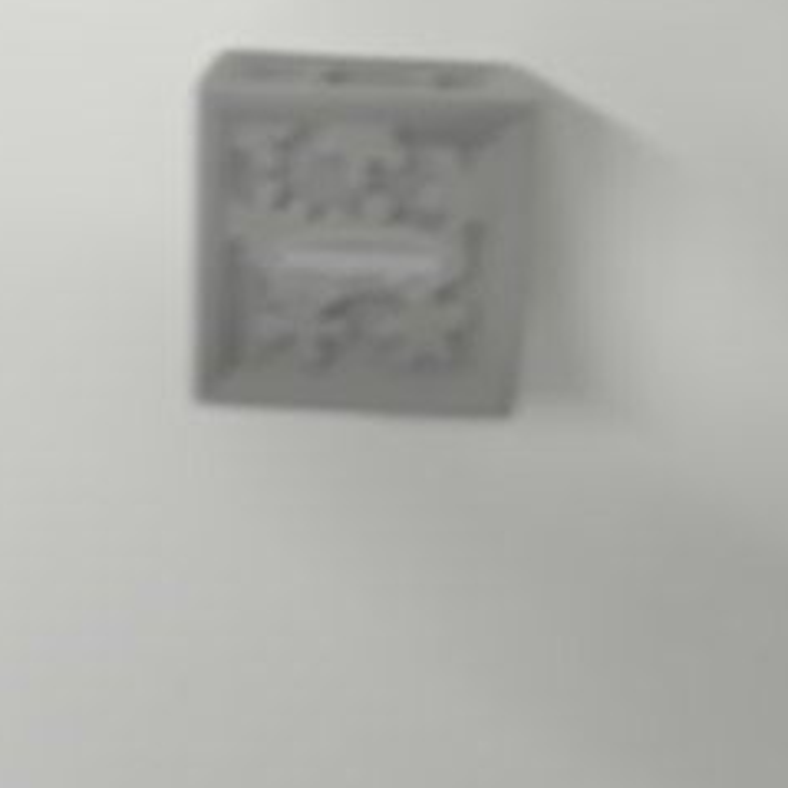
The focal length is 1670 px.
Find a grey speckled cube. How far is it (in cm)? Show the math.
Position in the image: (364, 182)
Edges: (198, 226), (524, 242)
Size in pixels = sqrt((524 - 198)**2 + (242 - 226)**2) = 326 px
Physical size ~ 5.3 cm
Distance = focal length * physical size / size in pixels = 1670 * 5.3 / 326 = 27.2 cm
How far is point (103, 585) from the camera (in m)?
0.337
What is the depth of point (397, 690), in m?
0.343
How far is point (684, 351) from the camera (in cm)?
32.4
